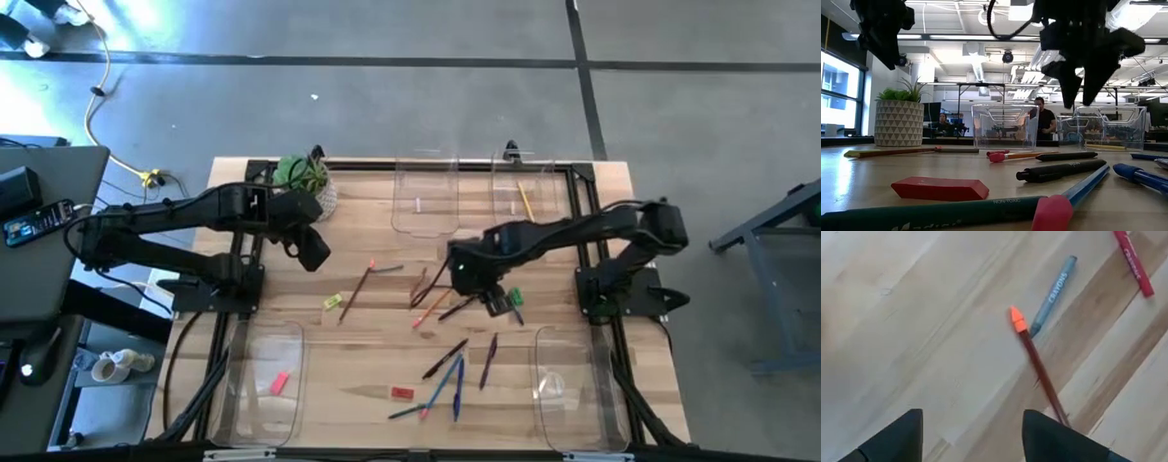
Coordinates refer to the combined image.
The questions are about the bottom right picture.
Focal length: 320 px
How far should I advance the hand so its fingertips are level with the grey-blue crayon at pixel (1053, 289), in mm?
That'd be 210 millimetres.
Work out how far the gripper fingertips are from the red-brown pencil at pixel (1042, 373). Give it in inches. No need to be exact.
Approximately 8 inches.
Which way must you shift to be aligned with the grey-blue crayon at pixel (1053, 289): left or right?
It's right for the grey-blue crayon at pixel (1053, 289).
